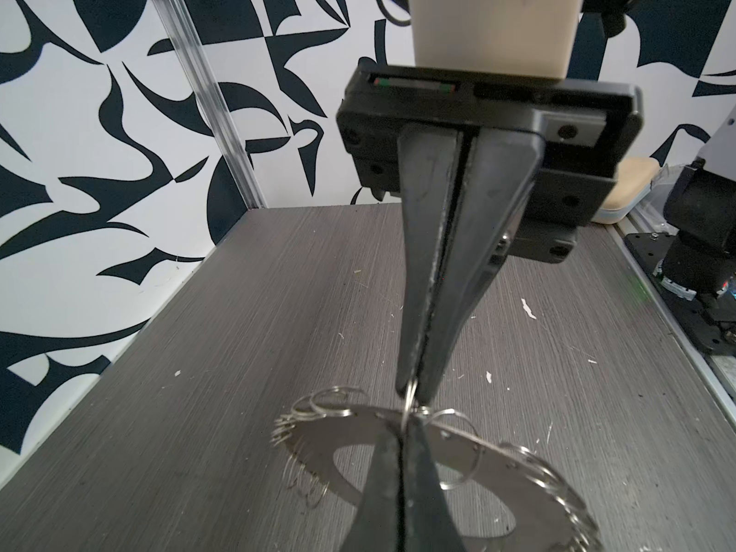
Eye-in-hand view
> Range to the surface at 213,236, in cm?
67.8 centimeters
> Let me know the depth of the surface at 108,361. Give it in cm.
49.2 centimeters
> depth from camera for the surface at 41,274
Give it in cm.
42.4 centimeters
